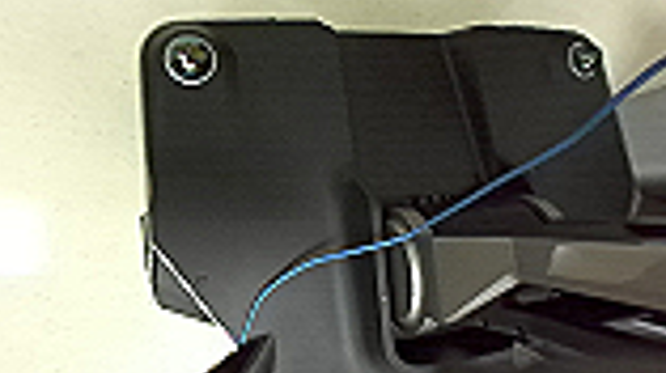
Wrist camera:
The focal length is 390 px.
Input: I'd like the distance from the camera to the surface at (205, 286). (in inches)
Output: about 14.8 in
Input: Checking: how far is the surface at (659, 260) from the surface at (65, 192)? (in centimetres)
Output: about 73.7 cm
